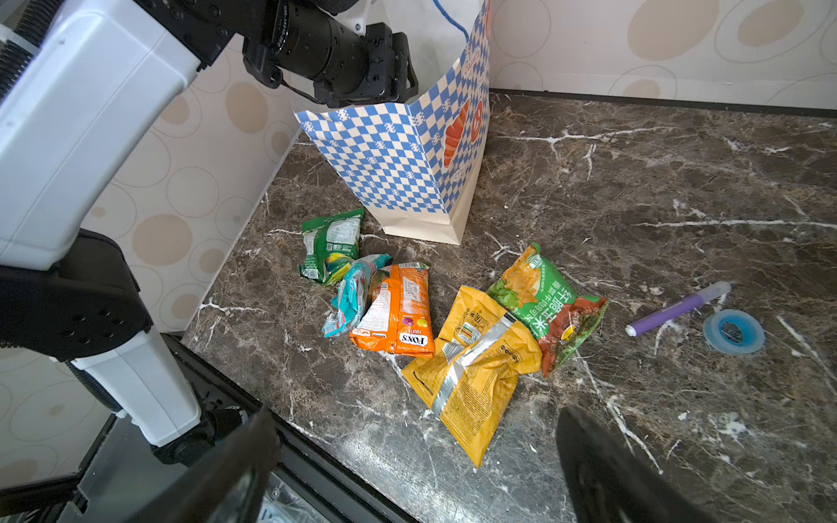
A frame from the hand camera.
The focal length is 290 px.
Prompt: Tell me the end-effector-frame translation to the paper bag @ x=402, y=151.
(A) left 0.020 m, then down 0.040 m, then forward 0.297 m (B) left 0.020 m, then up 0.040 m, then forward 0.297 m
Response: (B)

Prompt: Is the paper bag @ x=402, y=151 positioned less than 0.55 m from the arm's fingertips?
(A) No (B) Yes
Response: (B)

